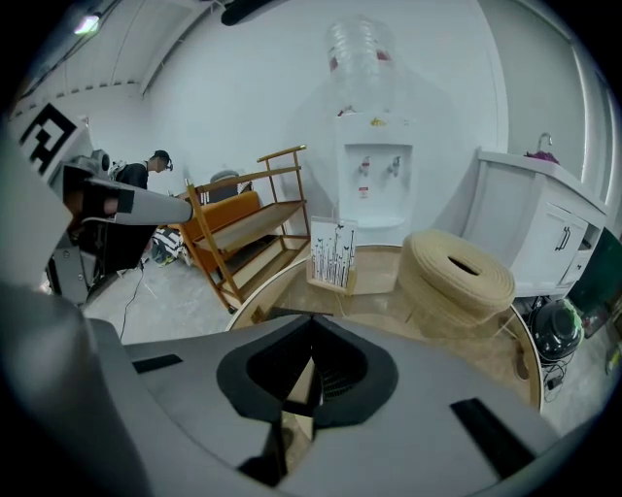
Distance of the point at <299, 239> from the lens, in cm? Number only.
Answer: 112.0
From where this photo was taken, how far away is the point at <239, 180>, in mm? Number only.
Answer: 482
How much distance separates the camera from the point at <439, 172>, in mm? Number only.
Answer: 638
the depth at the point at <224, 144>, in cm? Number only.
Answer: 107.2
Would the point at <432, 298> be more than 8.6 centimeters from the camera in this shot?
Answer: yes
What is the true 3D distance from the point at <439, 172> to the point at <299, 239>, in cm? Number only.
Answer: 102.7
